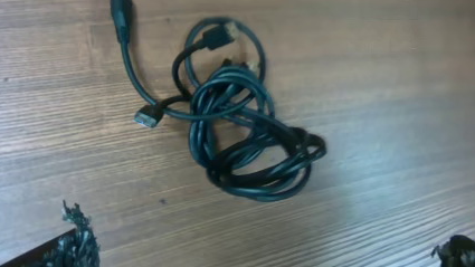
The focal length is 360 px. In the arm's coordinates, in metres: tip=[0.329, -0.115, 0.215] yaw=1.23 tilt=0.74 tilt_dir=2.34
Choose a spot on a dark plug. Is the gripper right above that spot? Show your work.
Dark plug: at (120, 10)
Where the gripper would land: (169, 208)
Error right in the image: about -0.052 m
Error up in the image: about 0.162 m
Image right, in the arm's axes = (cos(yaw), sin(yaw)) = (cos(1.23), sin(1.23)) = (0.334, 0.942)
Image up, in the arm's axes = (-sin(yaw), cos(yaw)) = (-0.942, 0.334)
Move = error right * image right + error up * image up = -0.052 * (0.334, 0.942) + 0.162 * (-0.942, 0.334) = (-0.170, 0.005) m
Goal = tip + move = (0.329, -0.115) + (-0.170, 0.005) = (0.159, -0.110) m
Distance to move = sqrt((-0.170)^2 + 0.005^2) = 0.170 m
Lined up (within 0.02 m)? 0.170 >= 0.02, so no
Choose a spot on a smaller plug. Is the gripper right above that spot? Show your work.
Smaller plug: at (146, 117)
Where the gripper would land: (169, 208)
Error right in the image: about -0.024 m
Error up in the image: about 0.075 m
Image right, in the arm's axes = (cos(yaw), sin(yaw)) = (cos(1.23), sin(1.23)) = (0.334, 0.942)
Image up, in the arm's axes = (-sin(yaw), cos(yaw)) = (-0.942, 0.334)
Move = error right * image right + error up * image up = -0.024 * (0.334, 0.942) + 0.075 * (-0.942, 0.334) = (-0.079, 0.002) m
Goal = tip + move = (0.329, -0.115) + (-0.079, 0.002) = (0.250, -0.113) m
Distance to move = sqrt((-0.079)^2 + 0.002^2) = 0.079 m
Lined up (within 0.02 m)? 0.079 >= 0.02, so no
